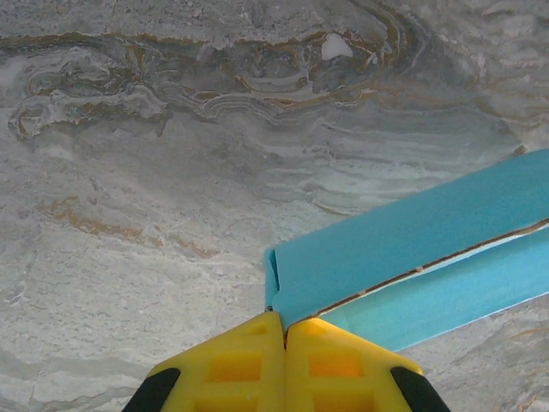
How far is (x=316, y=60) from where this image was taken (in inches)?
9.12

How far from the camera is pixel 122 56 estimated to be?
22.6 cm

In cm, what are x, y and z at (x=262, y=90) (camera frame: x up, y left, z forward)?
(8.0, 1.1, 23.1)

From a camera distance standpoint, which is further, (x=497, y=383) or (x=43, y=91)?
(x=497, y=383)

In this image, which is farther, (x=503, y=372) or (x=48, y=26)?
(x=503, y=372)

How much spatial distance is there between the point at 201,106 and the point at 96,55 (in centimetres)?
7.8

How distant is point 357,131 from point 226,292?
0.475ft

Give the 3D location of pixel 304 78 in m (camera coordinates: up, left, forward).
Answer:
(0.088, -0.018, 0.232)

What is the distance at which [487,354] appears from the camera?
9.69 inches

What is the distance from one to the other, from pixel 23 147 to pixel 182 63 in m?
0.121

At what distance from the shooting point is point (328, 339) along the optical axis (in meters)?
0.074

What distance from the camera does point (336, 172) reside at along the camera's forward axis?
23.6cm

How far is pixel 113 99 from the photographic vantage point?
0.743 feet

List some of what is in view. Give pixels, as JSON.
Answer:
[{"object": "paper box", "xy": [412, 245]}]

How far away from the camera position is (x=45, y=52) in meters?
0.223

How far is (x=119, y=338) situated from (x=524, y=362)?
295 millimetres

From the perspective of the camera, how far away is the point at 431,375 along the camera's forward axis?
0.804ft
